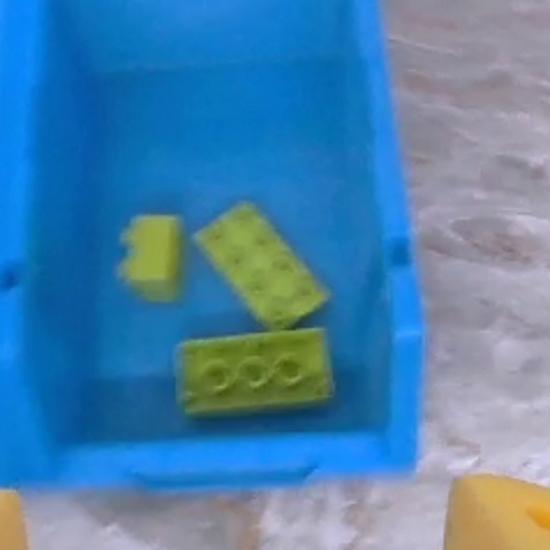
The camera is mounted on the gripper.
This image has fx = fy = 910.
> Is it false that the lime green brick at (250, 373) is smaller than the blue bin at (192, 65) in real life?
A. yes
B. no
B.
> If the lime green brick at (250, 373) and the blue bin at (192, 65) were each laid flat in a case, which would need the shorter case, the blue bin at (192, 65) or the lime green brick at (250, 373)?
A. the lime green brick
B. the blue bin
A.
